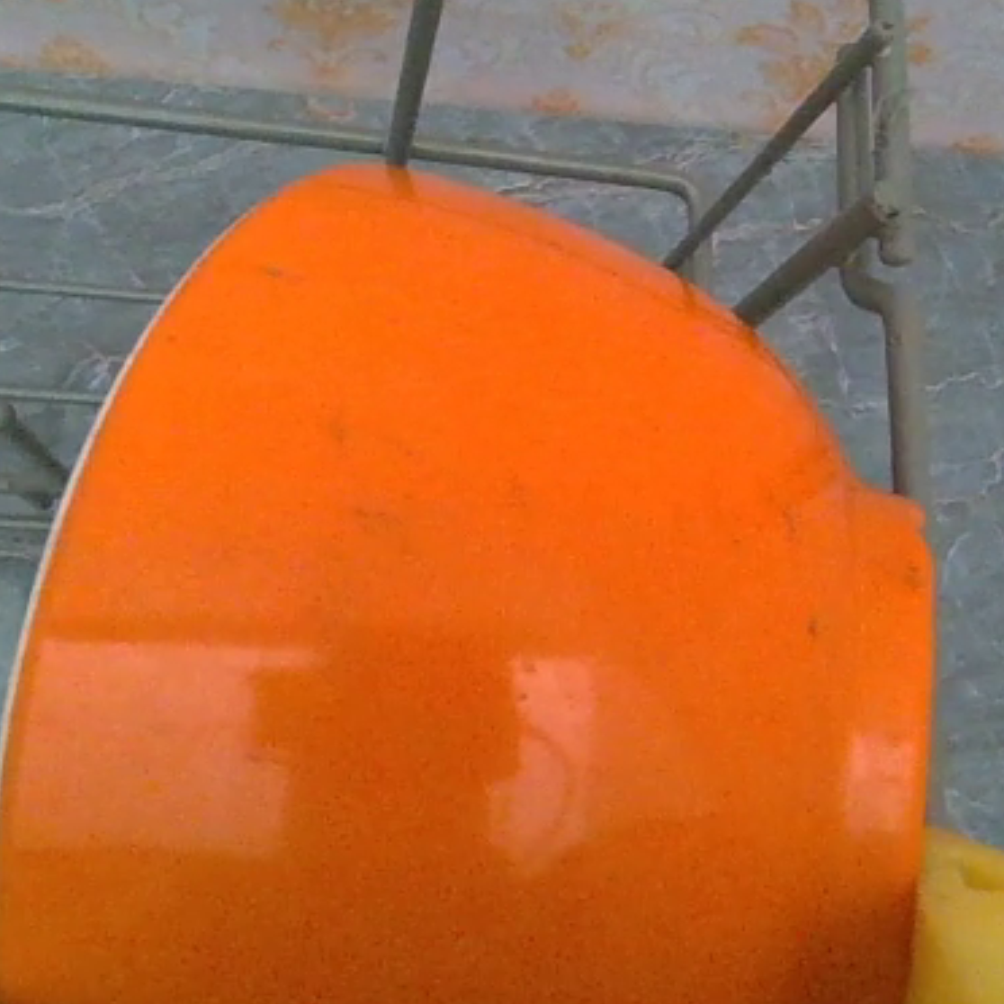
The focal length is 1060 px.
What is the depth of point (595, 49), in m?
0.30
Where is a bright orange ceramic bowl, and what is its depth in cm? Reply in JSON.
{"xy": [470, 665], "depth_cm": 7.1}
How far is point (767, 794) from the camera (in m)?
0.07
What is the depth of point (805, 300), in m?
0.32
